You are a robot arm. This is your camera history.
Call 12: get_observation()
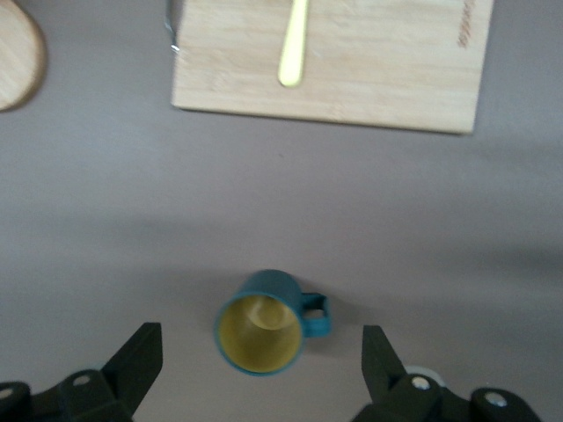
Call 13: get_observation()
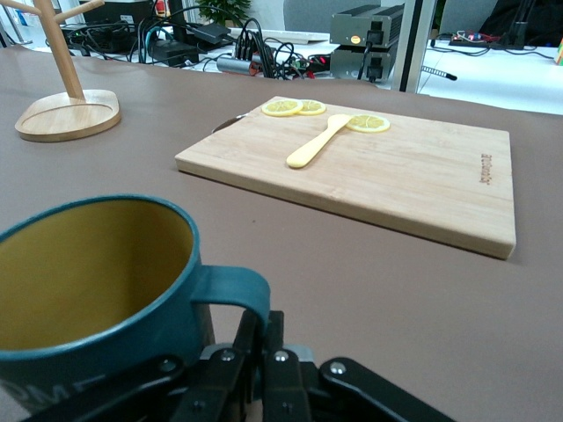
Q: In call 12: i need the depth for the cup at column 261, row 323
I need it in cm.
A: ~38.1 cm
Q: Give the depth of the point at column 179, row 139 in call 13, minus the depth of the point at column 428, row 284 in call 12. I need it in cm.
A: 6.6 cm
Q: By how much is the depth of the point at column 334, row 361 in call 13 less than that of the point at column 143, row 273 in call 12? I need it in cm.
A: 30.7 cm
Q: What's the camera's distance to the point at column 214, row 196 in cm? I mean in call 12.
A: ~40.5 cm
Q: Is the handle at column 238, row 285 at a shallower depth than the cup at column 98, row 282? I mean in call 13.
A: Yes
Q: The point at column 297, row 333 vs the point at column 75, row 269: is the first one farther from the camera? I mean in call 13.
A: Yes
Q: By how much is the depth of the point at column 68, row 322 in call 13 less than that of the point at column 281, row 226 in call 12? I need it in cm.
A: 24.2 cm
